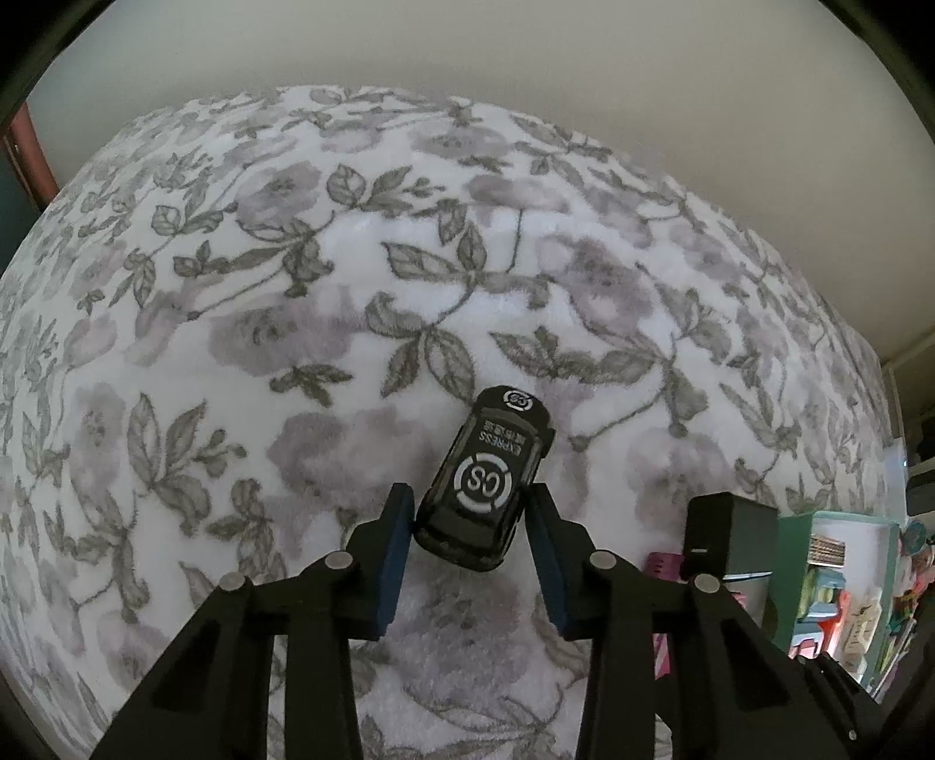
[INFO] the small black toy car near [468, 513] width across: 0.027 m
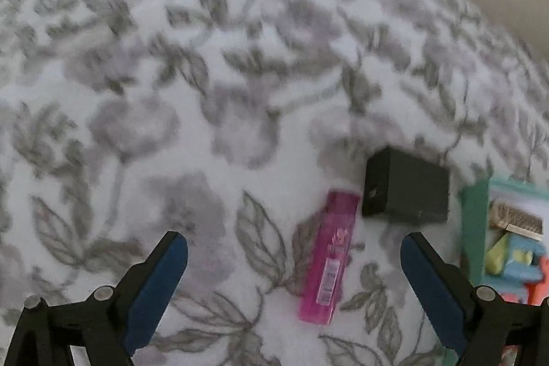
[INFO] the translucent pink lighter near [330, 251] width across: 0.020 m
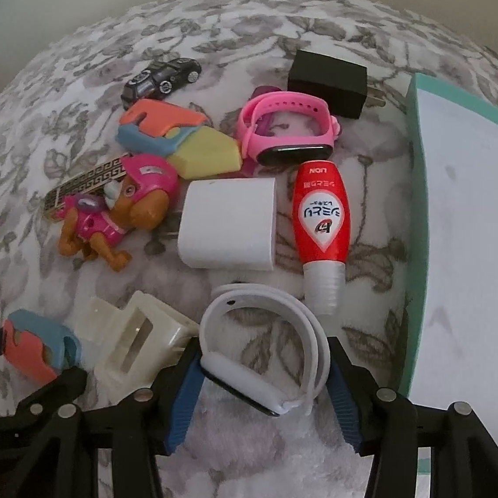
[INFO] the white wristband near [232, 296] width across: 0.056 m
